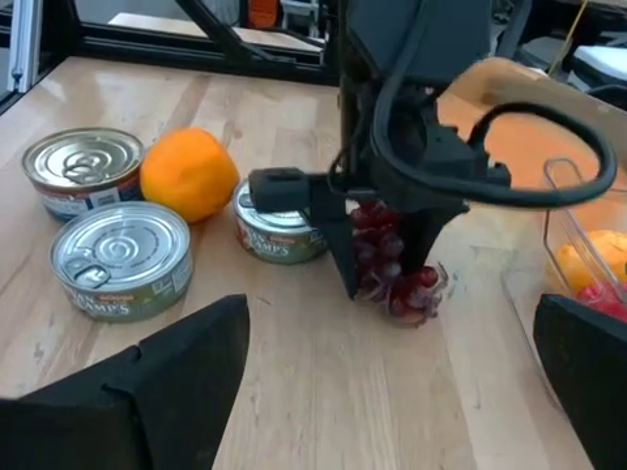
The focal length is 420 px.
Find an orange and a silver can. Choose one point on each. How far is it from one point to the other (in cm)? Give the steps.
Orange: at (188, 170), depth ≈ 31.6 cm
Silver can: at (276, 235), depth ≈ 31.4 cm
Offset in the image plane ≈ 8.2 cm
Depth offset = 31.6 - 31.4 = 0.2 cm
Total distance = √(offset in the image plane² + depth offset²) = √(8.2² + 0.2²) = 8.2 cm
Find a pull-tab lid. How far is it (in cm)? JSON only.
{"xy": [81, 157], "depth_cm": 33.1}
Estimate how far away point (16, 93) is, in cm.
45.6
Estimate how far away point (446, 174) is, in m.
0.22
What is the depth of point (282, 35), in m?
0.68
